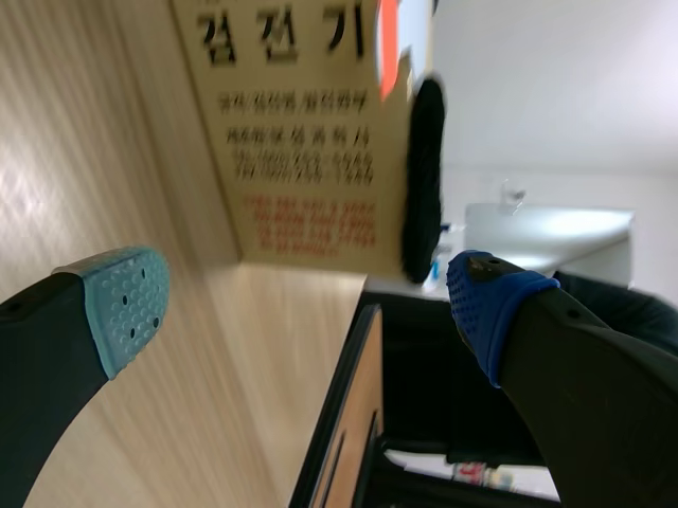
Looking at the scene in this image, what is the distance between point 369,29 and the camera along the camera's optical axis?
0.16 meters

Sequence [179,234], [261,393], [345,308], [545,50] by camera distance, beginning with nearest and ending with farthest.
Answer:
[179,234] < [261,393] < [345,308] < [545,50]

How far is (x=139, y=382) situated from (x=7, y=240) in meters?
0.09

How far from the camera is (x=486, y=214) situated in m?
2.56

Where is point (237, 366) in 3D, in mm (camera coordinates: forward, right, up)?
(288, -75, -80)

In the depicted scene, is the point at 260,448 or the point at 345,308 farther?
the point at 345,308

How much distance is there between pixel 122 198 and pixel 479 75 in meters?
1.69

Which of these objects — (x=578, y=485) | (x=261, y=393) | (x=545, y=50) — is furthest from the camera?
(x=545, y=50)

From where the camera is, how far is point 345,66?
0.549 feet

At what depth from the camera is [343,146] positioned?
188 mm

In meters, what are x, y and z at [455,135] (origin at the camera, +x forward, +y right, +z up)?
(2.124, 0.561, 0.594)

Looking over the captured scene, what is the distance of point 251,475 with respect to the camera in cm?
32.9

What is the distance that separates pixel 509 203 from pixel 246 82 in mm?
2513

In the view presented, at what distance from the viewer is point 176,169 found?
0.677 feet

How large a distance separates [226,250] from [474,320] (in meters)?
0.18

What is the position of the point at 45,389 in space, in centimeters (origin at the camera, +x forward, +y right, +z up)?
(8.0, -5.9, -2.7)

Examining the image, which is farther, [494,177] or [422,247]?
[494,177]

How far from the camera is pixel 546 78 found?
1.56 m

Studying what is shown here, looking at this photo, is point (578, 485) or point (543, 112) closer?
point (578, 485)

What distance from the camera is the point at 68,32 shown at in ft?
0.47

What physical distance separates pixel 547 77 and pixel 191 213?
1696 millimetres

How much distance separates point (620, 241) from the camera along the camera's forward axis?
234.2cm

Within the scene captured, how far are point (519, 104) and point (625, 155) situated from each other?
2.331ft
